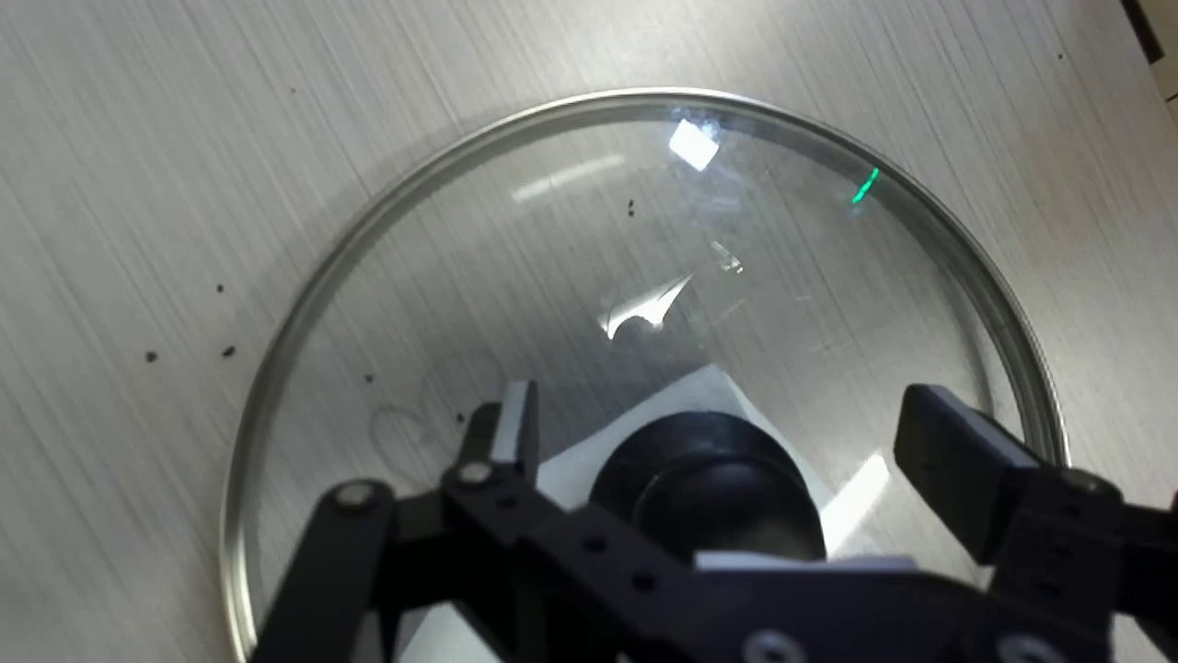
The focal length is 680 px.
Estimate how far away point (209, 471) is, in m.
0.205
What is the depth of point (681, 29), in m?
0.219
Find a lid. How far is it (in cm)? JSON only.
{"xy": [656, 245], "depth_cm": 21.9}
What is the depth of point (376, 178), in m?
0.210
